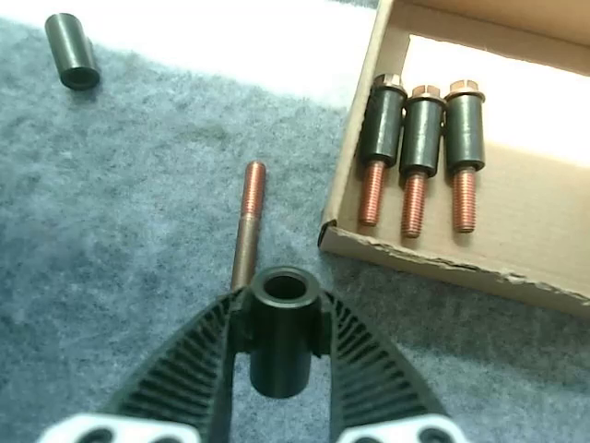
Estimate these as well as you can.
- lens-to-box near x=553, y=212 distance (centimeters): 20.8
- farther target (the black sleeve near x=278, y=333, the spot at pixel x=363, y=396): black sleeve near x=278, y=333
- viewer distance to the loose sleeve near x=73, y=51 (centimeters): 20.1
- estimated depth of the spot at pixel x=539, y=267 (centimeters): 20.0
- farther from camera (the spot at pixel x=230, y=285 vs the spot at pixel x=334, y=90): spot at pixel x=334, y=90
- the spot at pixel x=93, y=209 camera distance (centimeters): 19.6
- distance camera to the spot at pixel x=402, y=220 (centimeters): 19.9
